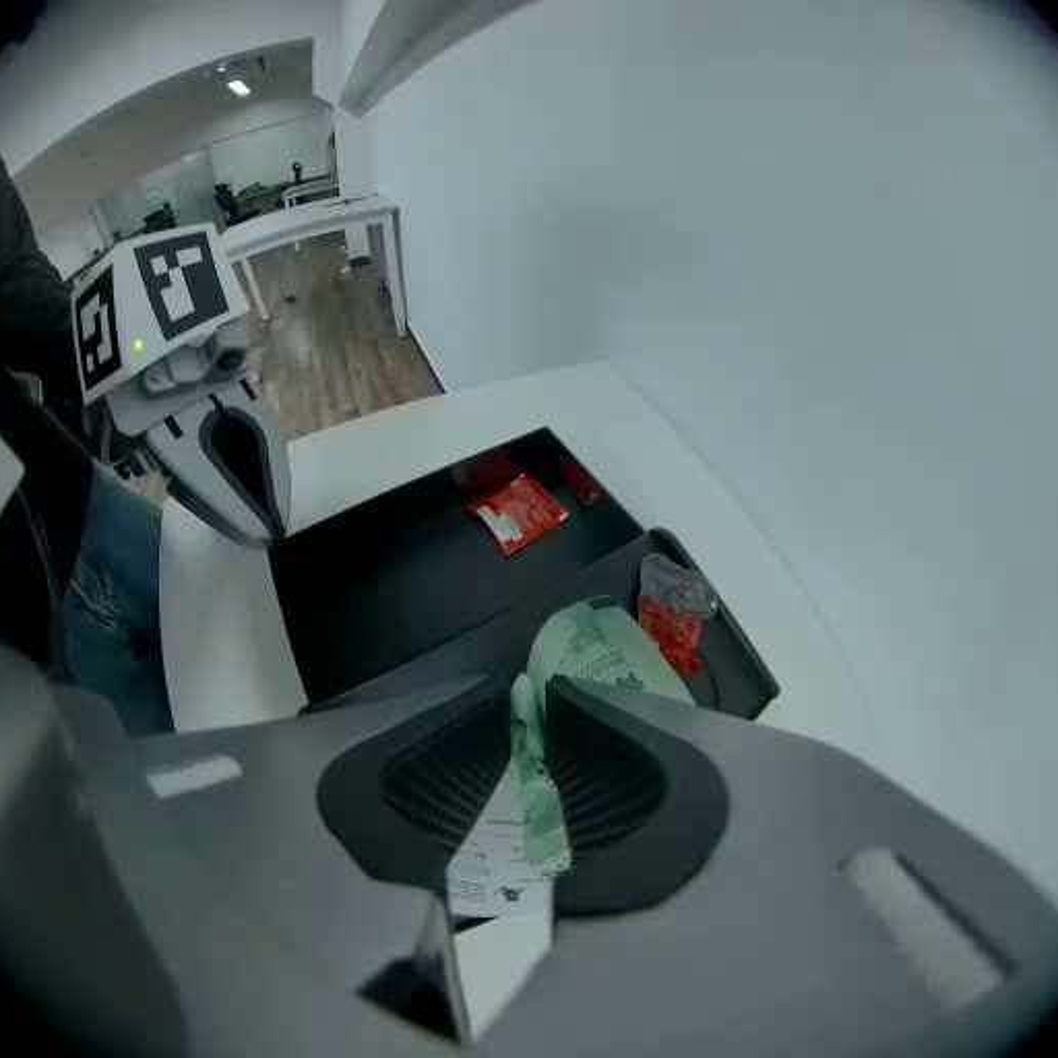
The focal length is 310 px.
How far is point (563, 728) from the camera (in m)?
0.10
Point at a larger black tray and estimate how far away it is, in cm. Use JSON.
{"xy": [397, 569], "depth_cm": 24.1}
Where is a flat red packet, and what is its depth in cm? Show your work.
Location: (521, 511)
Edges: (491, 532), (547, 490)
Size in pixels = √((547 - 491)² + (532 - 490)²) = 70 px
Physical size ≈ 6.5 cm
Distance = focal length · physical size / size in pixels = 310 · 6.5 / 70 = 28.8 cm
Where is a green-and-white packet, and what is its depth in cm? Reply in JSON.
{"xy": [587, 656], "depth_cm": 11.0}
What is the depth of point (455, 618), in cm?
22.8
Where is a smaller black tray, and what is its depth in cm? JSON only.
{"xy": [740, 656], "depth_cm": 16.9}
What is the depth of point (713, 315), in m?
0.27
